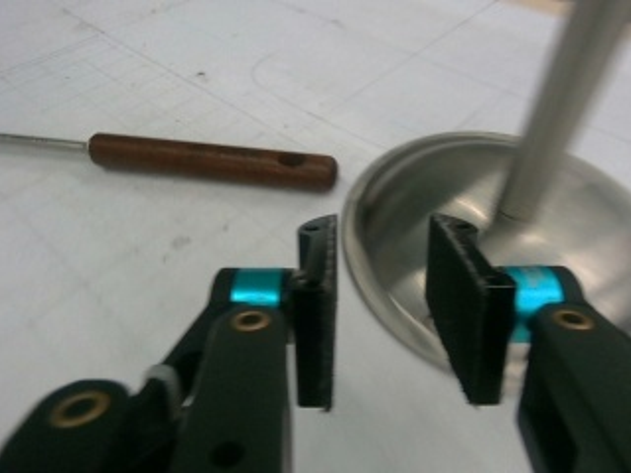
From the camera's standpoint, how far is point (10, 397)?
155mm

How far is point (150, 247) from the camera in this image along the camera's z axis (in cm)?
19.6

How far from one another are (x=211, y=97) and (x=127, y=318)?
6.14 inches

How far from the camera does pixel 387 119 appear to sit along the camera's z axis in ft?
0.83

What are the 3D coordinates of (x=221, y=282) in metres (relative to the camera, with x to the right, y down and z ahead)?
(-0.019, 0.009, 0.087)

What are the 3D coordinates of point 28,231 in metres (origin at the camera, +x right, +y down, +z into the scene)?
(-0.133, -0.002, 0.205)

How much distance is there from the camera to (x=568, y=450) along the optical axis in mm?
57

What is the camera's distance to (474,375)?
0.08 metres

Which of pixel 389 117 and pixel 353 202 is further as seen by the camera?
pixel 389 117

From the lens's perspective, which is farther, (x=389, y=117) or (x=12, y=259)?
(x=389, y=117)

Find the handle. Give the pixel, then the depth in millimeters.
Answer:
(211, 160), 212 millimeters

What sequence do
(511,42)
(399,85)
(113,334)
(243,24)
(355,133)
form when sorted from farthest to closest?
1. (243,24)
2. (511,42)
3. (399,85)
4. (355,133)
5. (113,334)

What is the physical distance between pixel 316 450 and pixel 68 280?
4.94 inches

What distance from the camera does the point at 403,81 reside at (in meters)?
0.28

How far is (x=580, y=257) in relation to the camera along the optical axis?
0.564ft

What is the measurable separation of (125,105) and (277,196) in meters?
0.13

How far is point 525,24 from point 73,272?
356 mm

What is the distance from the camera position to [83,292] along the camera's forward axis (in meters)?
0.18
